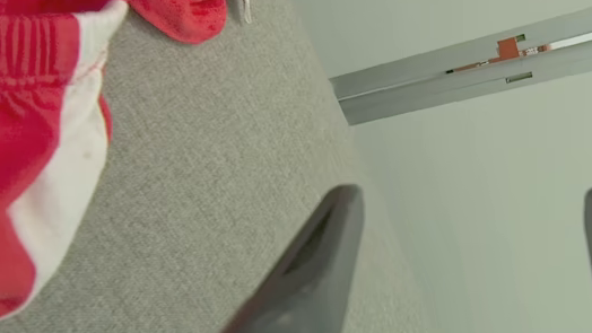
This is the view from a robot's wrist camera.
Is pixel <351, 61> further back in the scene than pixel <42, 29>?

yes

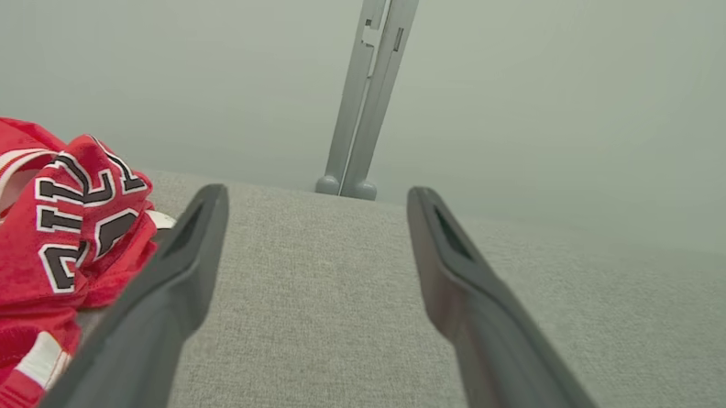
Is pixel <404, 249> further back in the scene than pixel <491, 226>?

no

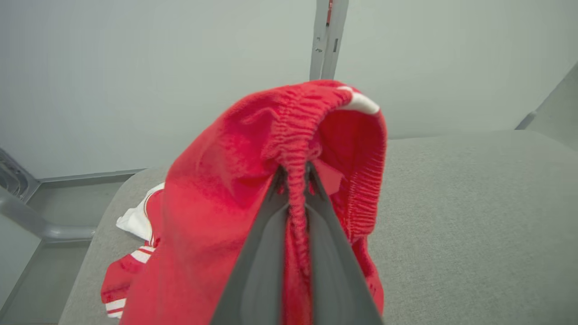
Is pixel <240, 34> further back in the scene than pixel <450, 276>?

yes

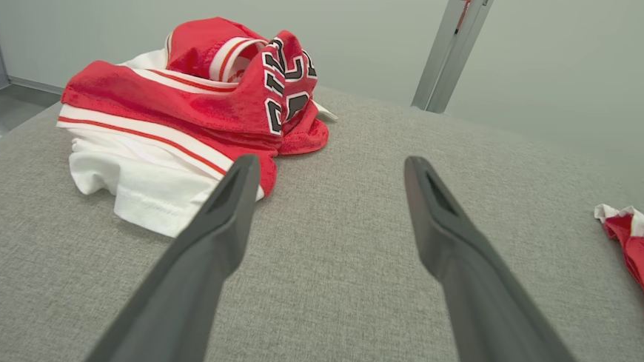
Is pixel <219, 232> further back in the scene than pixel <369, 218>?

no

